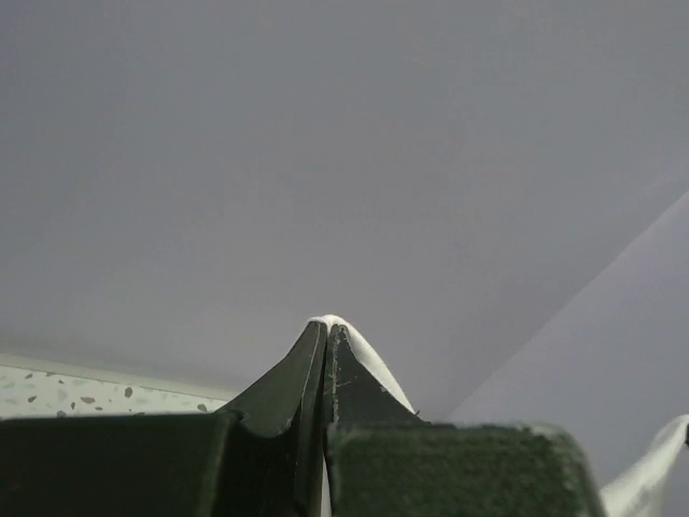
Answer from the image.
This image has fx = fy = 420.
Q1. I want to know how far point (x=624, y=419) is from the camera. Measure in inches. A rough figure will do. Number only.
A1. 30

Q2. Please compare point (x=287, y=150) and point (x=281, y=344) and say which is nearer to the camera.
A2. point (x=287, y=150)

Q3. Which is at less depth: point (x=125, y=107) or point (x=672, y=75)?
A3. point (x=125, y=107)

